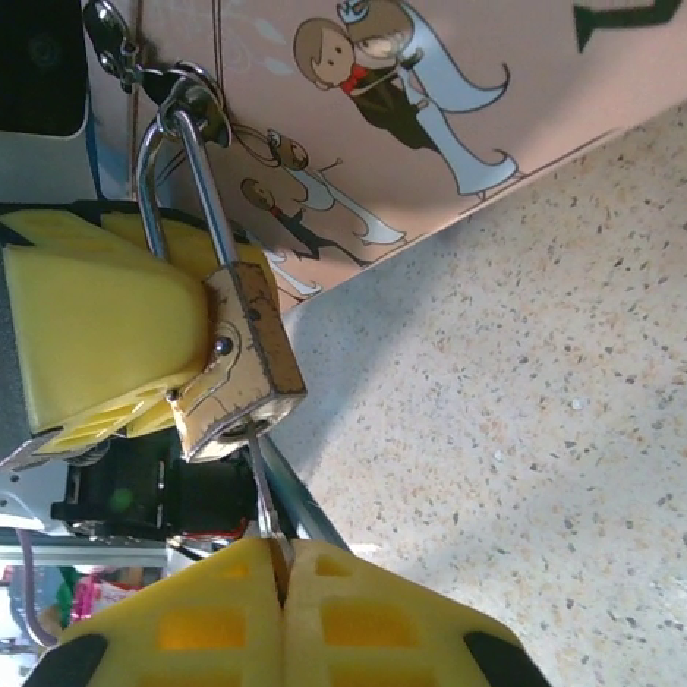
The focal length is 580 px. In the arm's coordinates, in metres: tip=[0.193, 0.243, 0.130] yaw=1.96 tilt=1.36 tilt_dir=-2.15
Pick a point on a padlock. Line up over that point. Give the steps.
Padlock: at (251, 384)
Where the gripper would land: right of the image
Gap right in the image ≈ 0.014 m, after correcting for the viewing angle (in raw pixels, the point is left of the landing spot)
Gap up in the image ≈ 0.026 m
Image right, in the arm's axes = (cos(yaw), sin(yaw)) = (cos(1.96), sin(1.96)) = (-0.379, 0.925)
Image up, in the arm's axes = (-sin(yaw), cos(yaw)) = (-0.925, -0.379)
Move = gap right × image right + gap up × image up = 0.014 × (-0.379, 0.925) + 0.026 × (-0.925, -0.379) = (-0.029, 0.003) m
Target = tip + move = (0.193, 0.243) + (-0.029, 0.003) = (0.164, 0.246) m
Length of the move = √((-0.029)² + 0.003²) = 0.029 m
Lined up before the move (within 0.02 m)? 0.029 ≥ 0.02, so no
